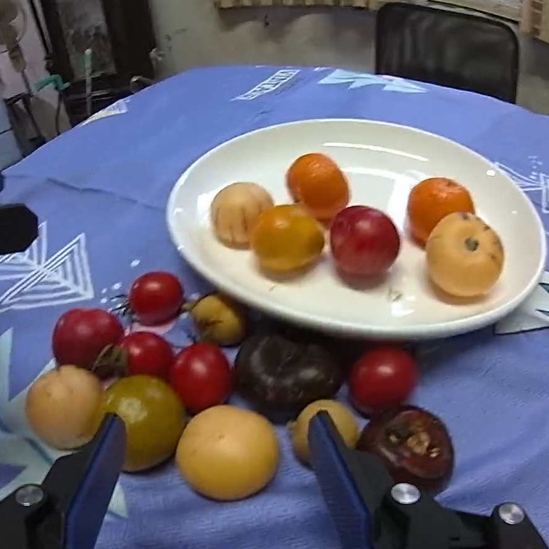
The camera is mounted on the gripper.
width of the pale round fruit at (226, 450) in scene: 0.04 metres
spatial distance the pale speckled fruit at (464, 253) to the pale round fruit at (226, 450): 0.15 metres
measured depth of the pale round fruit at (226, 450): 0.14 metres
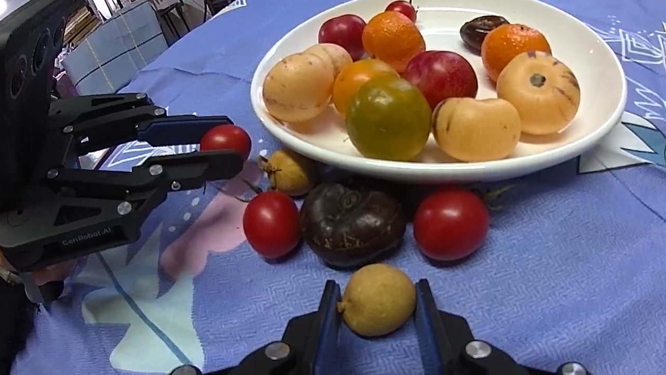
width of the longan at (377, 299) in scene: 0.03 metres
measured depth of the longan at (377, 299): 0.11 metres
